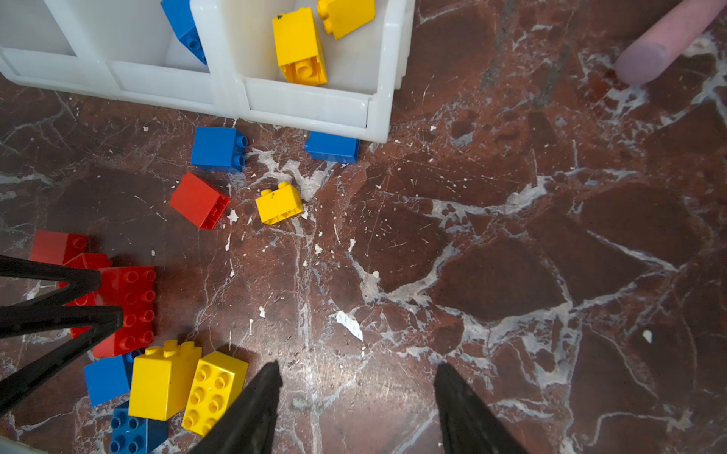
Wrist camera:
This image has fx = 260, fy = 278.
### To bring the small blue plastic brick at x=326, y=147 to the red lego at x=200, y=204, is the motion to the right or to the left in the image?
left

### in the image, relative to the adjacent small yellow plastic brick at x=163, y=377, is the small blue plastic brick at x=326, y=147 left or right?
right

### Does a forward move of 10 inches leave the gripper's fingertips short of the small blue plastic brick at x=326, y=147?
no

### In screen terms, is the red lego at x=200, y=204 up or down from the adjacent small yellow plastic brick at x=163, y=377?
up

